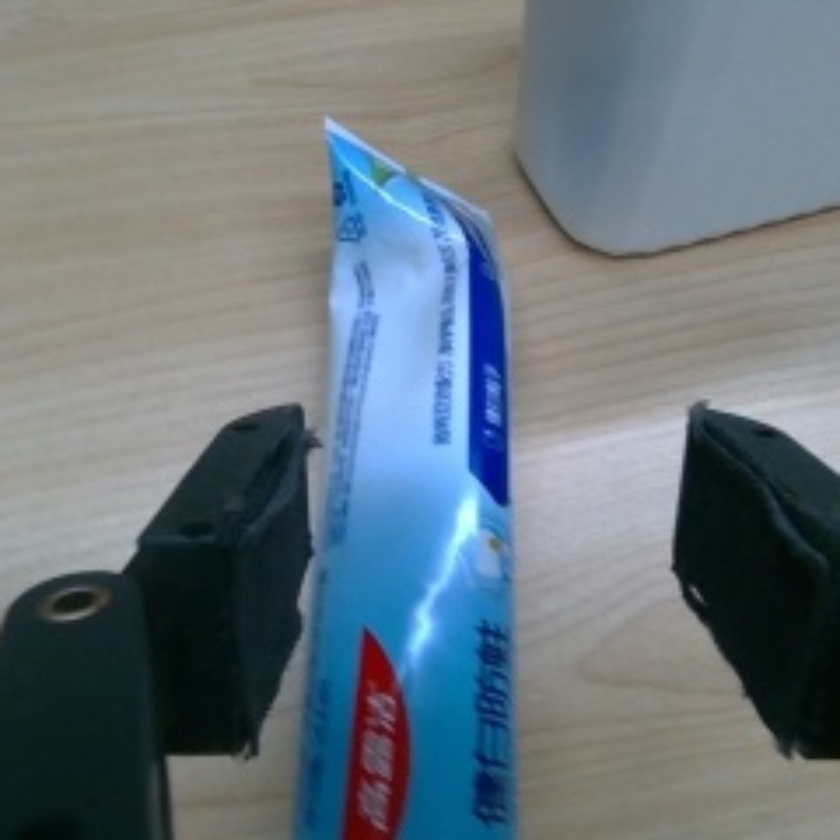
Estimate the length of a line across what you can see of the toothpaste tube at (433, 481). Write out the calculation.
Physical size ≈ 3.5 cm
Edges: (330, 481), (505, 481)
Apparent size = 505 − 330 = 175 px
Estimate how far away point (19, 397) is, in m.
0.197
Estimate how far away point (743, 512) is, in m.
0.085
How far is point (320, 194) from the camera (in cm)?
24.1
